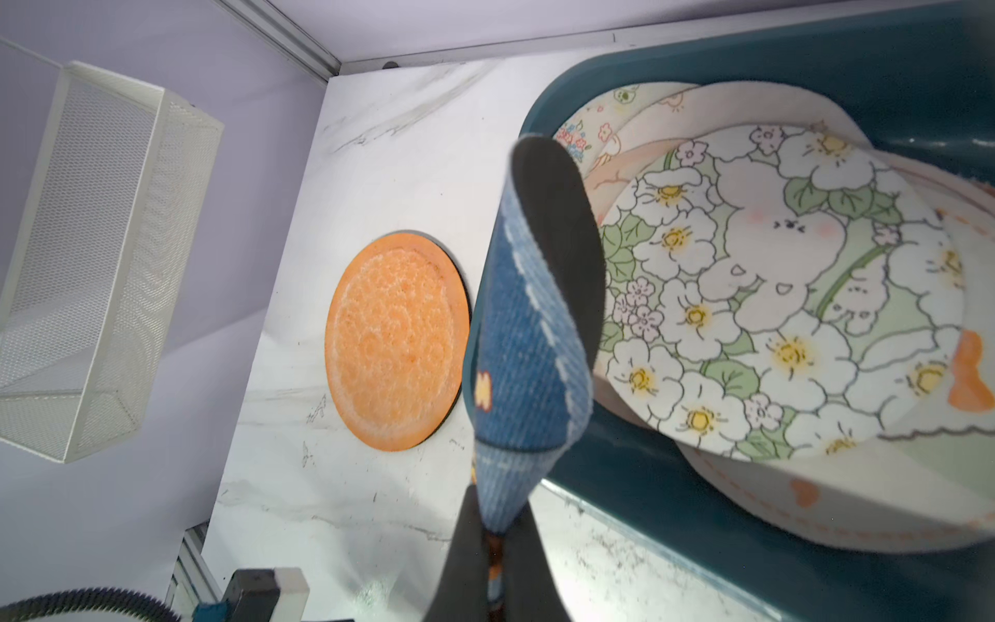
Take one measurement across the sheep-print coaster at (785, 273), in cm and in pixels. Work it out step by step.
Physical size ≈ 17.7 cm
Edge pixels: (782, 126), (782, 458)
Size in the image = 458 - 126 = 332 px
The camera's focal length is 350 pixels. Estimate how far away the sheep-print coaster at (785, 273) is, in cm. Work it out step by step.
Distance from the camera = focal length · physical size / size in the image = 350 · 17.7 / 332 = 18.7 cm
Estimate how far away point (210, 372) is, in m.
0.514
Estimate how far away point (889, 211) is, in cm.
17.6
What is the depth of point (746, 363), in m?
0.204
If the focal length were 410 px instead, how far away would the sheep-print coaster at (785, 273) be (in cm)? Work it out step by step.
Distance from the camera = focal length · physical size / size in the image = 410 · 17.7 / 332 = 21.9 cm
